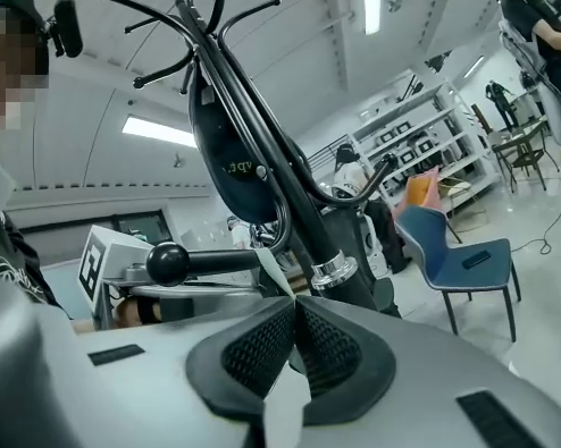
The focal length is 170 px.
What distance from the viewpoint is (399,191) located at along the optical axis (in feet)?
9.405

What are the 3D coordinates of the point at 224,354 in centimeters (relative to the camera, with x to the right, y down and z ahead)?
(-2.3, 5.2, 5.9)

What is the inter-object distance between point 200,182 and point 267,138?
4.001 metres

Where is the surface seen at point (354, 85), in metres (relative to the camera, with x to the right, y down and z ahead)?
(1.281, -2.455, 2.320)

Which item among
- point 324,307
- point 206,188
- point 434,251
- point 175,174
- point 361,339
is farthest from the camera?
point 206,188

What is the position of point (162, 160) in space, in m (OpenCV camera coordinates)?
(-1.849, -0.957, 2.315)

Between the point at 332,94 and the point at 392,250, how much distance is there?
9.664ft

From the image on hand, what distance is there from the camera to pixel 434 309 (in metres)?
0.942

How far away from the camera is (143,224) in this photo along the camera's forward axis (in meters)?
2.805

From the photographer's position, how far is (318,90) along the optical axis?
7.865ft

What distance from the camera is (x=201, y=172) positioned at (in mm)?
3306

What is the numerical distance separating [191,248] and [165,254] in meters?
3.202

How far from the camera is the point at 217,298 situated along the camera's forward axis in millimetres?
114

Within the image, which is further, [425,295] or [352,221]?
[425,295]

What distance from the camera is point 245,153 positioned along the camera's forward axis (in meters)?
0.167

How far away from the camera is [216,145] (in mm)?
174

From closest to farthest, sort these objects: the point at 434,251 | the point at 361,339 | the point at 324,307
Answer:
1. the point at 361,339
2. the point at 324,307
3. the point at 434,251

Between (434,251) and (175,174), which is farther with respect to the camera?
(175,174)

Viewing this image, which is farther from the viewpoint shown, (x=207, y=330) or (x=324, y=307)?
(x=324, y=307)

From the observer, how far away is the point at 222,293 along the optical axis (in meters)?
0.116

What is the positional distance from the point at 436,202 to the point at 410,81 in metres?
6.962

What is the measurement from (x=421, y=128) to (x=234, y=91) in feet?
9.890

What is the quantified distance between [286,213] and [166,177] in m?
3.446
